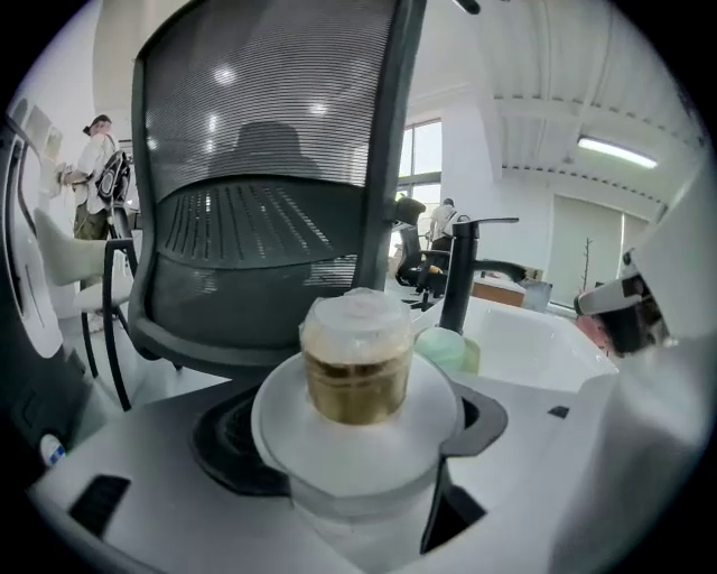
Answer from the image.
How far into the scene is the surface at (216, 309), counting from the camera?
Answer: It's about 20 cm away.
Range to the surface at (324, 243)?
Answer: Looks like 21 cm.
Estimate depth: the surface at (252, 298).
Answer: Maybe 20 cm.
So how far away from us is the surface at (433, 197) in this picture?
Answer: 352 cm or so.
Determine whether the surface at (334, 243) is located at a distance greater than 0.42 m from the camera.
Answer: no
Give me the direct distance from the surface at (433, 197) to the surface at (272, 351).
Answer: Around 443 cm.
